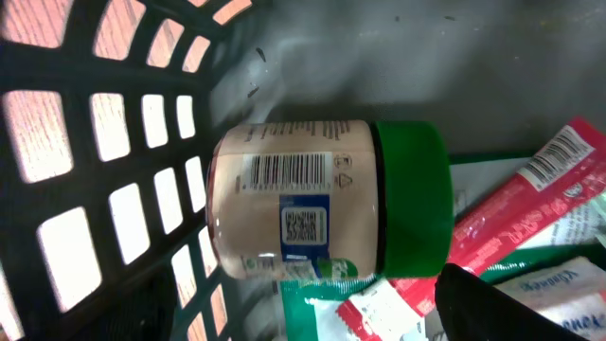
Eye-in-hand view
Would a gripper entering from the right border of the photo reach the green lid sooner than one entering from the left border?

Yes.

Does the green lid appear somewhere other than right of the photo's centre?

No.

